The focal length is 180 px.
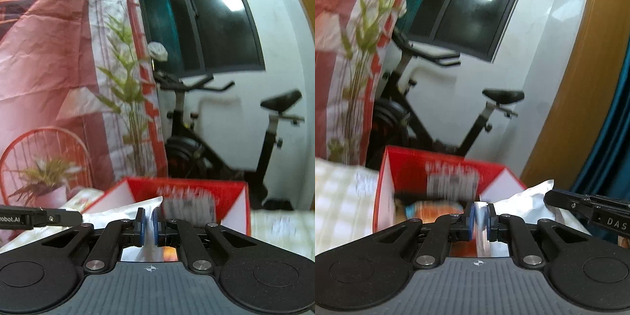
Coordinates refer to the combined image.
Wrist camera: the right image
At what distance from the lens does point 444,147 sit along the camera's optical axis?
0.915m

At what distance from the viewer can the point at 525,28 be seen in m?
1.068

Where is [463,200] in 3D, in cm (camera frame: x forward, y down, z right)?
(46.8, 11.1, -2.4)

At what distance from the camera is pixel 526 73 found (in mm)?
1211

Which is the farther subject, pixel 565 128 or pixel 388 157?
pixel 565 128

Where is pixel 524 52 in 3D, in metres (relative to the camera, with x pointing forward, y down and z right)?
(1.147, -0.780, 0.375)

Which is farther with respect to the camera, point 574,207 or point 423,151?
point 423,151

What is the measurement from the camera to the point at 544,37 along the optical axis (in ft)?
3.384

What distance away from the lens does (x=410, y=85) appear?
0.946m

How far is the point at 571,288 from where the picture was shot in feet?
0.126

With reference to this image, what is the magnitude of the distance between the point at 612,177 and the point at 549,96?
21.51 inches

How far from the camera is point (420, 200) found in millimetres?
346

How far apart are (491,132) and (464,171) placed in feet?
3.249

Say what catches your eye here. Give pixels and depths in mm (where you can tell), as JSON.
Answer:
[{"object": "exercise bike", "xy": [482, 116], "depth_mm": 1046}, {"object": "open red box", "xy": [443, 167], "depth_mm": 412}, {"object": "checked tablecloth", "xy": [325, 206]}]

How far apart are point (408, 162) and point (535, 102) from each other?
2.996 feet

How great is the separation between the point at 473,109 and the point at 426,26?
81.7cm

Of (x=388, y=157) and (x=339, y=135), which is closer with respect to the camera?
(x=388, y=157)

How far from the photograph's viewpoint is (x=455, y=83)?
1217mm
